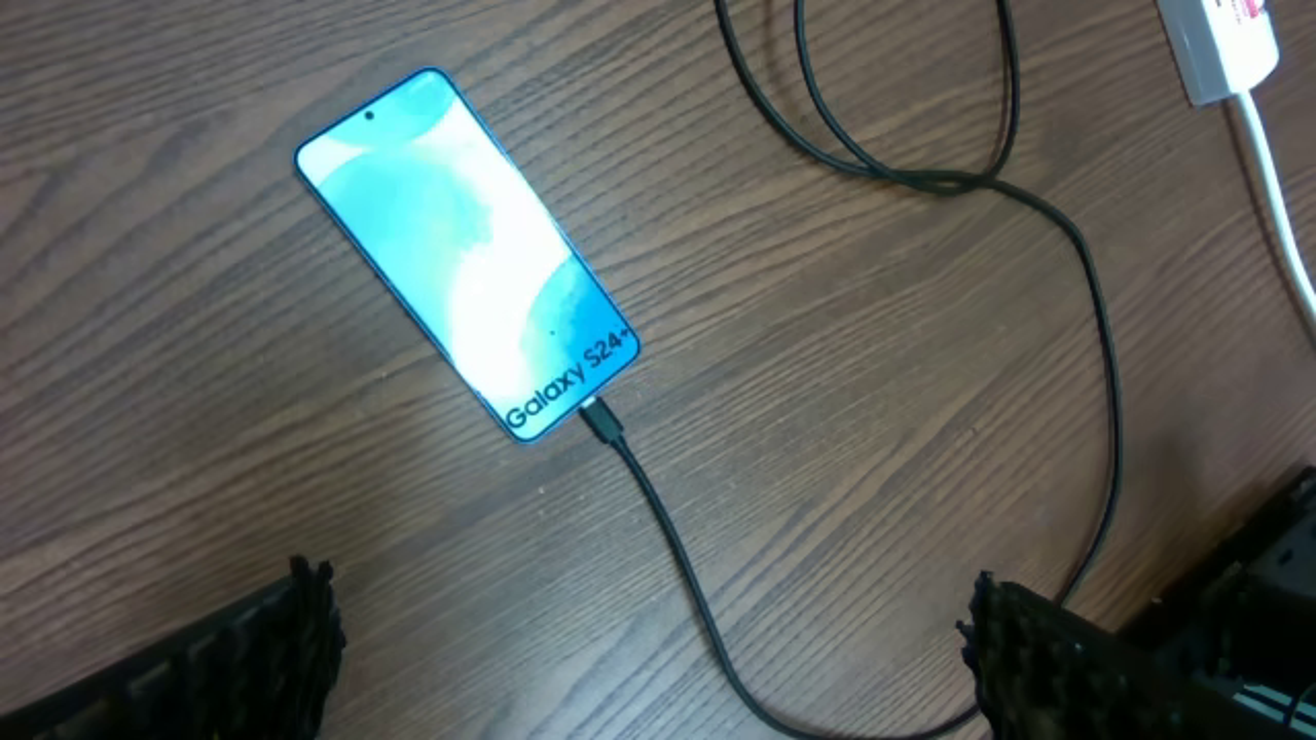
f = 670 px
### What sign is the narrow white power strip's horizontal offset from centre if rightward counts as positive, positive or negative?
positive

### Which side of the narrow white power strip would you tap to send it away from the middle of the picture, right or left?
left

